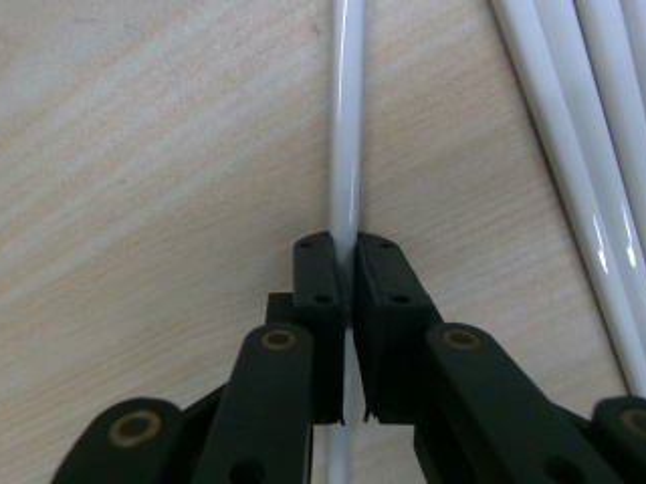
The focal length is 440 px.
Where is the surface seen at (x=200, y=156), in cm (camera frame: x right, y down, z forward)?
(-2.9, -2.0, 10.2)

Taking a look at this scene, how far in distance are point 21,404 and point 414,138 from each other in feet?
0.414

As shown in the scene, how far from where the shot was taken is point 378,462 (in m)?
0.122

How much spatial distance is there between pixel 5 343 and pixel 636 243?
0.161 m

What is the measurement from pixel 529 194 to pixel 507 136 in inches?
0.60

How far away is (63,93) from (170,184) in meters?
0.031

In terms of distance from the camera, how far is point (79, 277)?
109 mm

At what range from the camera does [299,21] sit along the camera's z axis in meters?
0.095

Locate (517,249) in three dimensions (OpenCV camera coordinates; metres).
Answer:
(0.048, 0.002, 0.109)

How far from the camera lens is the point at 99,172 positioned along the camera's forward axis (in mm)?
102

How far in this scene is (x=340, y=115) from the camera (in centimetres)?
9.9

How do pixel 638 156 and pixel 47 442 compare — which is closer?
pixel 638 156

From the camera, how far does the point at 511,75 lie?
3.88 inches

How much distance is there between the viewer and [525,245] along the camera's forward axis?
108mm

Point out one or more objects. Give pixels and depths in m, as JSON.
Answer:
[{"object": "single white chopstick", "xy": [346, 152], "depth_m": 0.101}]

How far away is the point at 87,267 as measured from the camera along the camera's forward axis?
10.8cm

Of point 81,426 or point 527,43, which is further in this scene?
point 81,426

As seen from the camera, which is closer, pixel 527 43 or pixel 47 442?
pixel 527 43
